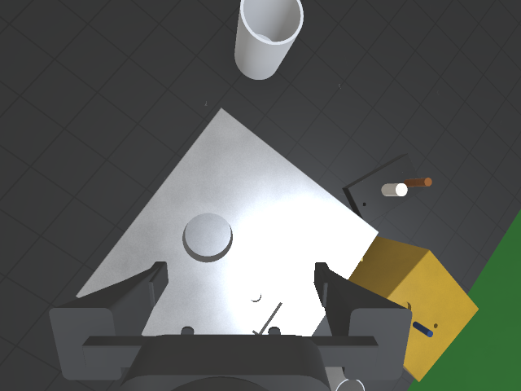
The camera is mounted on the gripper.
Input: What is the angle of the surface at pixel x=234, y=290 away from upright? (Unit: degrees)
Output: 90
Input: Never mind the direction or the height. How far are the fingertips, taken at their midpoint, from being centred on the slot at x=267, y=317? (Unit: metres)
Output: 0.048
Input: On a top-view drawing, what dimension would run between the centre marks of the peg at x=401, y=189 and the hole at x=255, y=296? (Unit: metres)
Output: 0.176
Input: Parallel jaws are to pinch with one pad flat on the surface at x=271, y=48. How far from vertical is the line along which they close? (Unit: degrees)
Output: 90
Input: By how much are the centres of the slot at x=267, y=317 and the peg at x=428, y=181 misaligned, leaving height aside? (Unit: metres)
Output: 0.202
